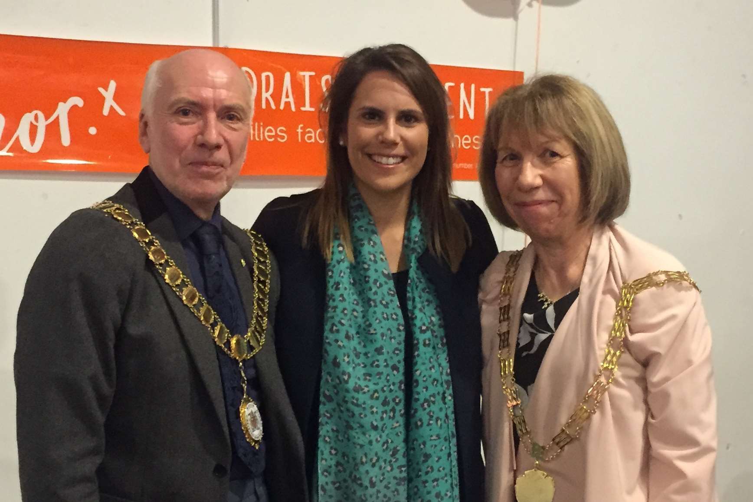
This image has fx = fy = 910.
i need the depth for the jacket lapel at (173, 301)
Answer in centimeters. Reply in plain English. The distance from the camera to the jacket lapel at (173, 301) is 130 cm.
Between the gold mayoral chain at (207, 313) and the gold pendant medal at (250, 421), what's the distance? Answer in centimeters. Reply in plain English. As the crow flies, the gold mayoral chain at (207, 313) to the gold pendant medal at (250, 421) is 18 cm.
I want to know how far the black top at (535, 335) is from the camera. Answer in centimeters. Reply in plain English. The depth of the black top at (535, 335) is 151 cm.
